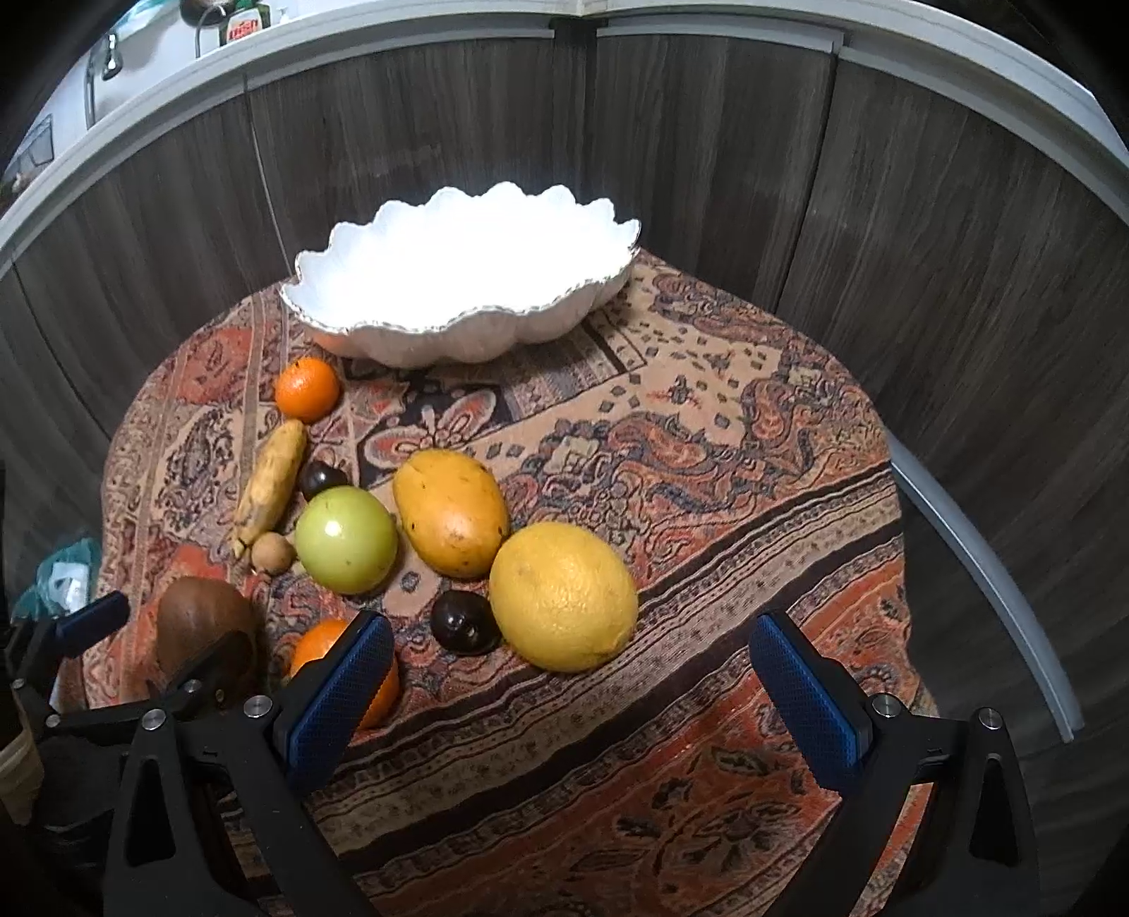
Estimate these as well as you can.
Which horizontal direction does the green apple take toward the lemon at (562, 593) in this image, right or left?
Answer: right
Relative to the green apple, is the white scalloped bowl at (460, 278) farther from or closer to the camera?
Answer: farther
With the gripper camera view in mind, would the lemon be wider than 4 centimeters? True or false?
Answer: true
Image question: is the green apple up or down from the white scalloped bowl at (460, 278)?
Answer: down
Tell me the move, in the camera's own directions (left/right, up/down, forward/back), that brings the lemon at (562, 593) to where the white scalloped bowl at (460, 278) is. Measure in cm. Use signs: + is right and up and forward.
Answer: [-9.9, +22.7, +21.9]
